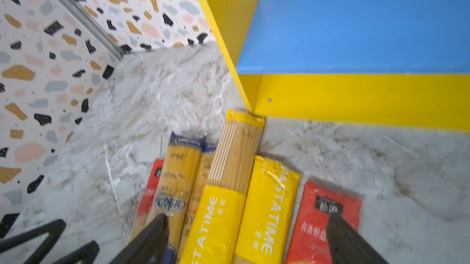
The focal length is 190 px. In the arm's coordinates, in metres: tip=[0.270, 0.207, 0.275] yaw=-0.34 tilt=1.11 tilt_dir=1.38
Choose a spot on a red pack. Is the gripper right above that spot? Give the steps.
Red pack: pixel (323, 201)
Spot straight below the gripper: (292, 247)
Gap right in the picture ≈ 0.055 m
Gap up in the picture ≈ 0.054 m
Picture right, in the arm's axes = (cos(yaw), sin(yaw)) = (cos(-0.34), sin(-0.34)) = (0.943, -0.333)
Picture up, in the arm's axes = (-sin(yaw), cos(yaw)) = (0.333, 0.943)
Move = gap right × picture right + gap up × picture up = 0.055 × (0.943, -0.333) + 0.054 × (0.333, 0.943) = (0.070, 0.033) m
Target = tip + move = (0.270, 0.207) + (0.070, 0.033) = (0.340, 0.240) m
Length of the move = √(0.070² + 0.033²) = 0.077 m
Lined up (within 0.02 m)? 0.077 ≥ 0.02, so no
